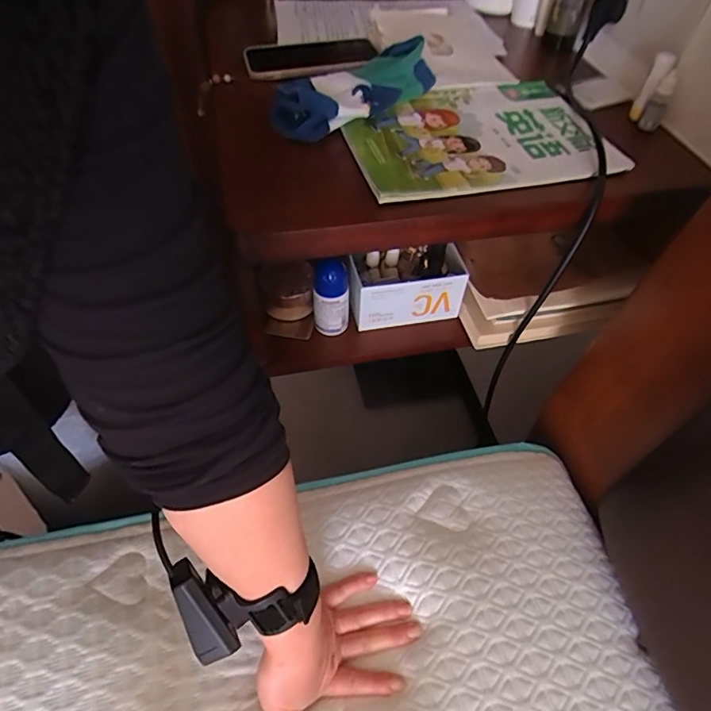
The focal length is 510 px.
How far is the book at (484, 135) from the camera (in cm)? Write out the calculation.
Endpoints: (352, 155), (587, 125)
Actual size ≈ 24.8 cm
Size in pixels = √((587 - 352)² + (155 - 125)²) = 237 px
Distance from the camera = focal length × actual size / size in pixels = 510 × 24.8 / 237 = 53.4 cm
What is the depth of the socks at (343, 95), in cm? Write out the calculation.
Endpoints: (272, 123), (430, 68)
Actual size ≈ 17.9 cm
Size in pixels = √((430 - 272)² + (123 - 68)²) = 167 px
Distance from the camera = focal length × actual size / size in pixels = 510 × 17.9 / 167 = 54.7 cm
